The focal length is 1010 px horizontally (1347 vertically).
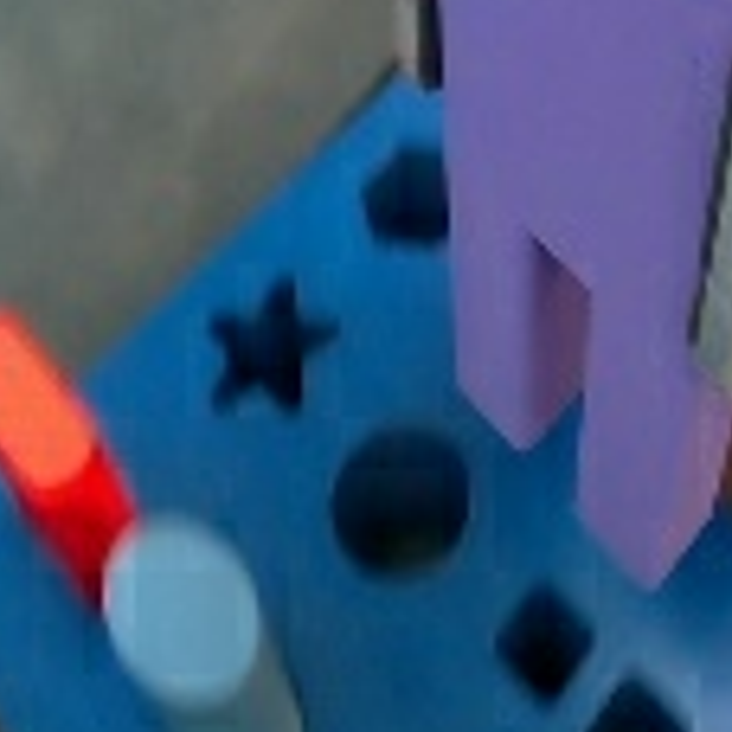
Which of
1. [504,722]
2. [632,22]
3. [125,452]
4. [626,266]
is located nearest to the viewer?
[632,22]

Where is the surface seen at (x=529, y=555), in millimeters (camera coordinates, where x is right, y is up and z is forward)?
(48, -42, 291)

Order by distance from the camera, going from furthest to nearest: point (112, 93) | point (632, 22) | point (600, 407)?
point (112, 93) > point (600, 407) > point (632, 22)

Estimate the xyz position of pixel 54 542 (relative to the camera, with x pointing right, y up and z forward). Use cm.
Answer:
(-8.1, -3.5, 28.3)

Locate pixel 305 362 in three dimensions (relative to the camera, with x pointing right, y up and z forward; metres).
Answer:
(-0.019, 0.001, 0.343)

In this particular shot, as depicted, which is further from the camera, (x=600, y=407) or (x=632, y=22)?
(x=600, y=407)

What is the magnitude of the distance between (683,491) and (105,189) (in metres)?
0.295

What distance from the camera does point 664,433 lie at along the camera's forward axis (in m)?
0.155

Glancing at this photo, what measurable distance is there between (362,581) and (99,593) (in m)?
0.073

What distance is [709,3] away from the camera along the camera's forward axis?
0.355 ft

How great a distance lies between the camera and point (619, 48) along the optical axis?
0.123 metres

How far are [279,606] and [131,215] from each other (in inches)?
6.41

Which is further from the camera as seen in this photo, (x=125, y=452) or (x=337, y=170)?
(x=337, y=170)

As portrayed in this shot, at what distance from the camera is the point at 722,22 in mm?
108

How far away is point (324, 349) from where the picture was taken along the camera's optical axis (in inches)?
13.41

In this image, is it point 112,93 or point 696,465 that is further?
point 112,93

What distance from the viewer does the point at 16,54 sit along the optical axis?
1.286 ft

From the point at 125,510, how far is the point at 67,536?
0.65 inches

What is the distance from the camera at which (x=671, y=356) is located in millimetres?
145

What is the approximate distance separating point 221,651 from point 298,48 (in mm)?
263

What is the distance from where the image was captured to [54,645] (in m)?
0.304

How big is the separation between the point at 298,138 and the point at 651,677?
0.823ft

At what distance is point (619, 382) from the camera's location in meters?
0.160
